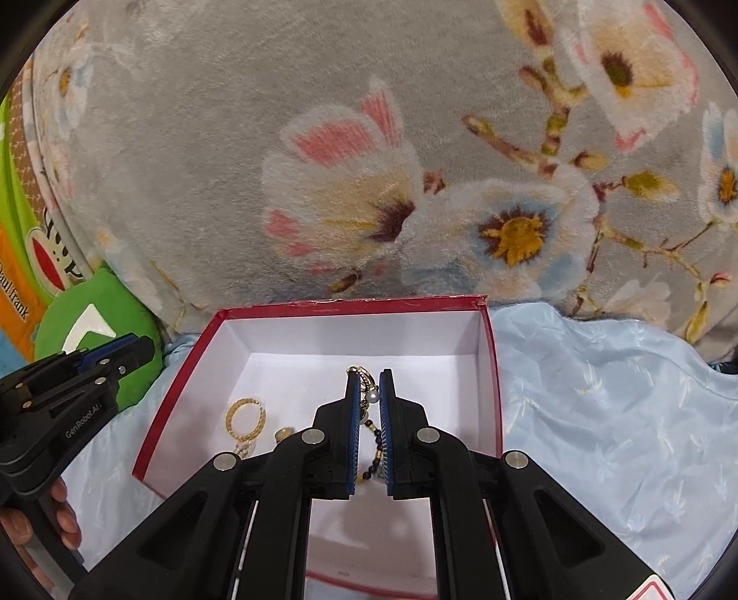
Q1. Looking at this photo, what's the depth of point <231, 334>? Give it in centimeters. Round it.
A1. Roughly 36 cm.

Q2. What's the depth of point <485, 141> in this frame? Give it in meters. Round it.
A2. Roughly 0.18 m.

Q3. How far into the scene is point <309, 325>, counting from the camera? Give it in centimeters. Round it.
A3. Roughly 32 cm.

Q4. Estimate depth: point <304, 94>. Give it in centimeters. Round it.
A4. Roughly 17 cm.

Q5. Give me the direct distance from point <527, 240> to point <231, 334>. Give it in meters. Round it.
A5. Roughly 0.38 m.

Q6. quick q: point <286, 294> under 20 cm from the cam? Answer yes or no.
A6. No.

